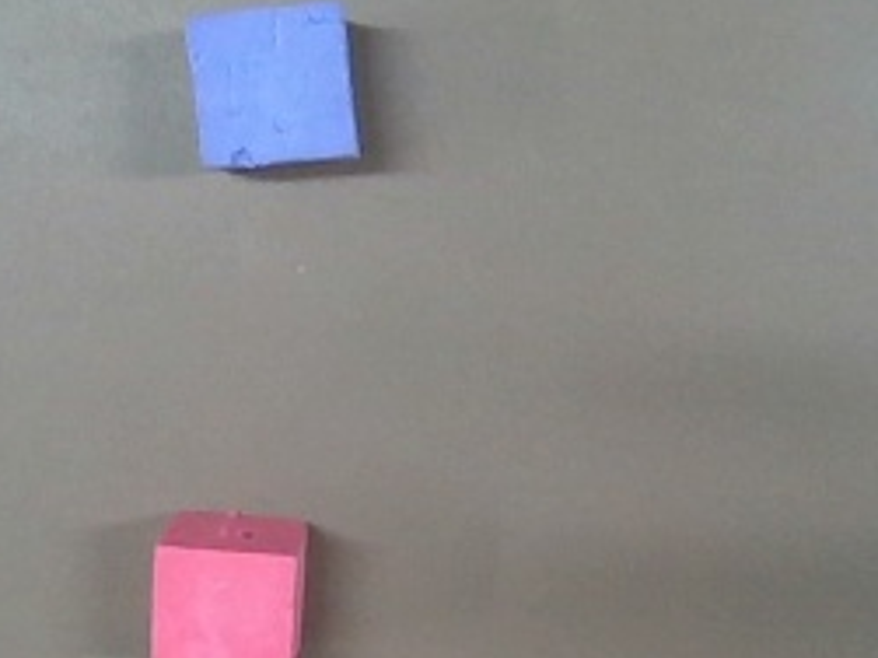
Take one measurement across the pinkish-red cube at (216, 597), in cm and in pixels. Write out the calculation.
Real span ≈ 6.0 cm
Edges: (156, 593), (299, 604)
Span in the image = sqrt((299 - 156)^2 + (604 - 593)^2) = 143 px
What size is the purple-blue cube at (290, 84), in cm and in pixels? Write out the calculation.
Real span ≈ 6.0 cm
Edges: (195, 94), (349, 79)
Span in the image = sqrt((349 - 195)^2 + (94 - 79)^2) = 155 px
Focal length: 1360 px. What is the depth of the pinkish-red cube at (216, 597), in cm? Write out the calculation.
Depth = focal length * real span / span in the image = 1360 * 6.0 / 143 = 57.1 cm
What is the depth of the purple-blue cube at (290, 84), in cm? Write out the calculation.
Depth = focal length * real span / span in the image = 1360 * 6.0 / 155 = 52.6 cm
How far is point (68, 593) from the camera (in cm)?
63.0
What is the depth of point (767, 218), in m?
0.60
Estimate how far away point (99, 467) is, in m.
0.62
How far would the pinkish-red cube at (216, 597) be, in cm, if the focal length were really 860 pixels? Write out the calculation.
Depth = focal length * real span / span in the image = 860 * 6.0 / 143 = 36.1 cm
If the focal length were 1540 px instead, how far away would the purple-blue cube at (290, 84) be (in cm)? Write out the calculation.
Depth = focal length * real span / span in the image = 1540 * 6.0 / 155 = 59.6 cm
